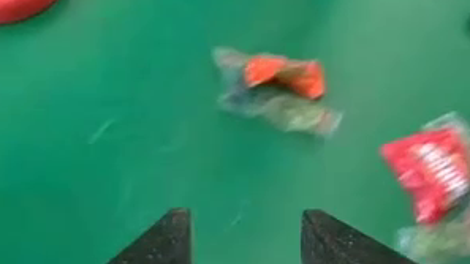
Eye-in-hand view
> Edge to edge, how wide is the red candy at (424, 155)? I need it in m.
0.062
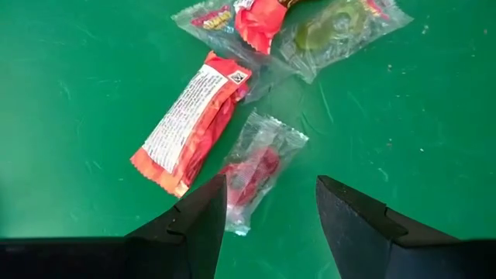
> Edge to edge, how wide is the orange candy wrapper at (167, 160)? I need it in m.
0.033
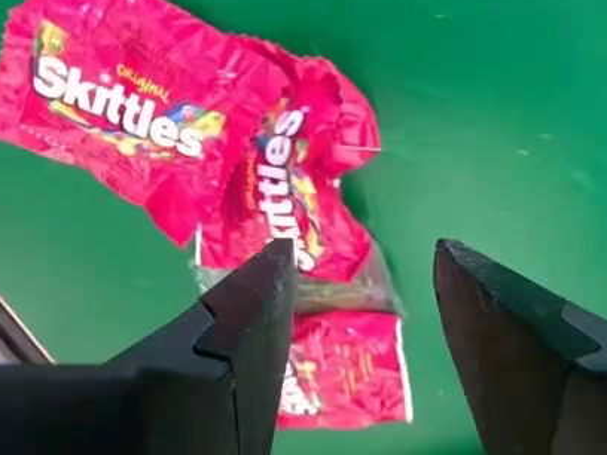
> Edge to edge, how wide is the shiny red candy packet at (133, 92)? I need it in m.
0.083
